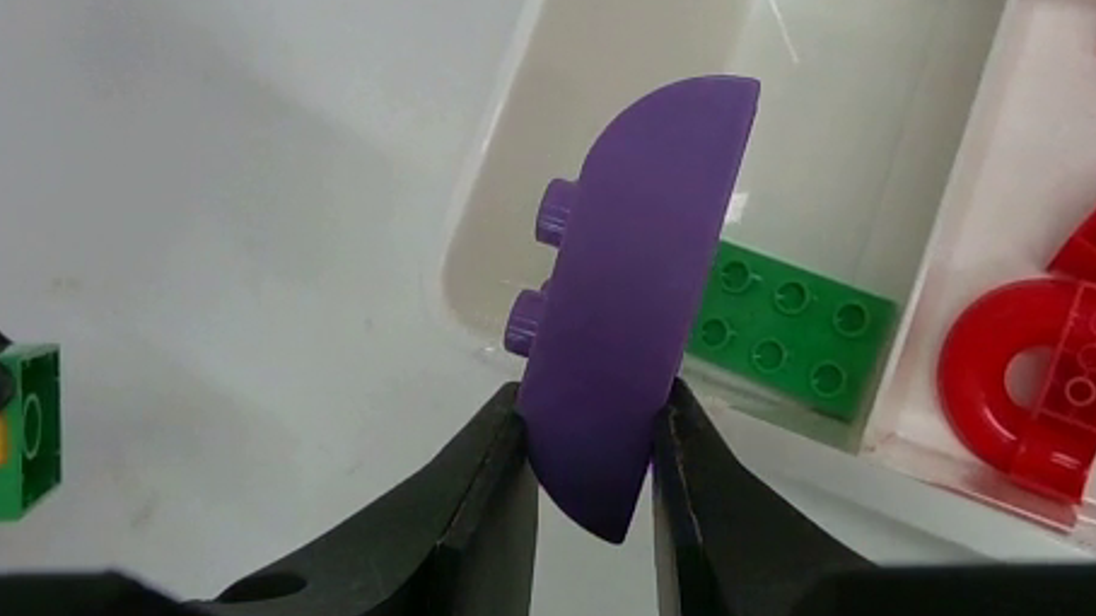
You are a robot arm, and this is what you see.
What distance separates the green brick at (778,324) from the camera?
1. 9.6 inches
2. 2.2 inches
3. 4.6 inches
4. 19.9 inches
1

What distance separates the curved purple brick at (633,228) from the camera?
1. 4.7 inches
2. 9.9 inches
1

